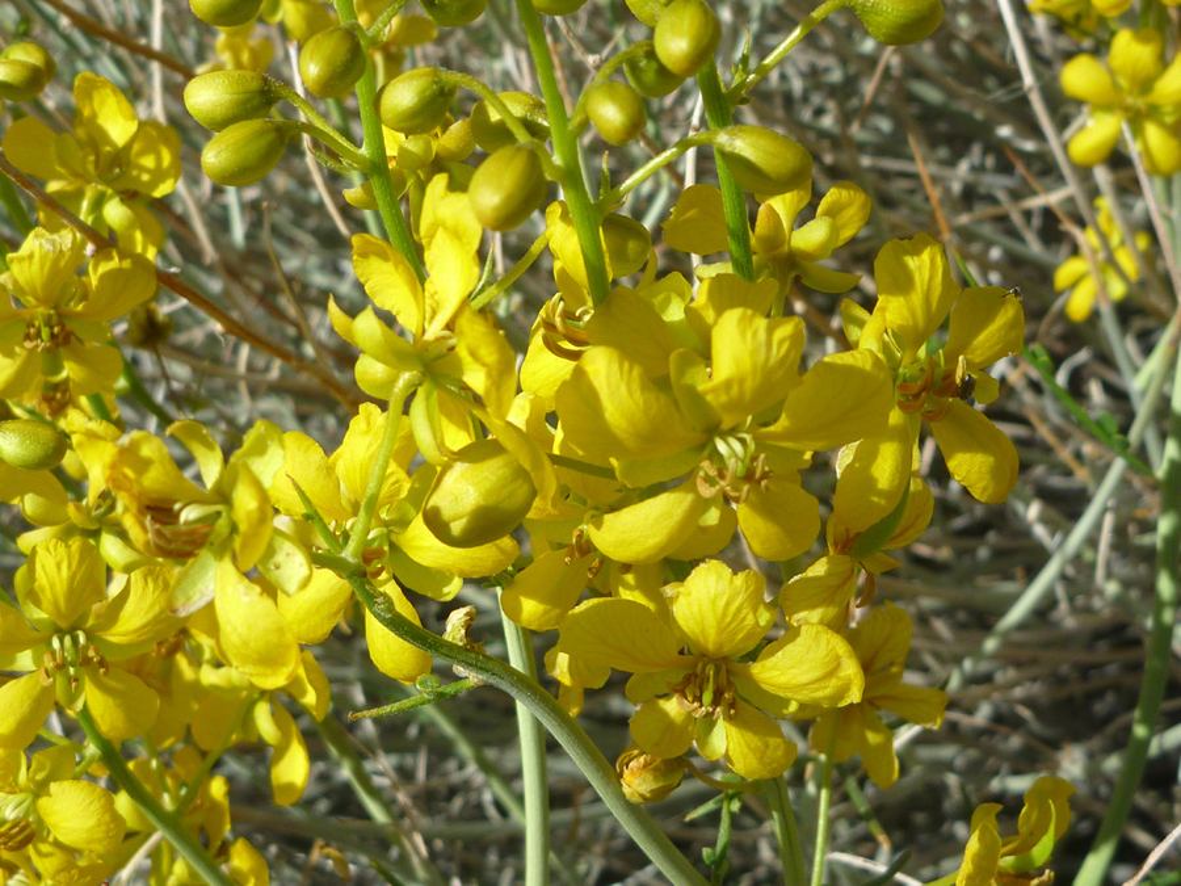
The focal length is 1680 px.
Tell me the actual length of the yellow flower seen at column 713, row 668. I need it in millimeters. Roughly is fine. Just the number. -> 27
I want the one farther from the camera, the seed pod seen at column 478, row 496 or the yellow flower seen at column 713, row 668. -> yellow flower
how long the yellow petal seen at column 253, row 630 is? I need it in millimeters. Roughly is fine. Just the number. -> 11
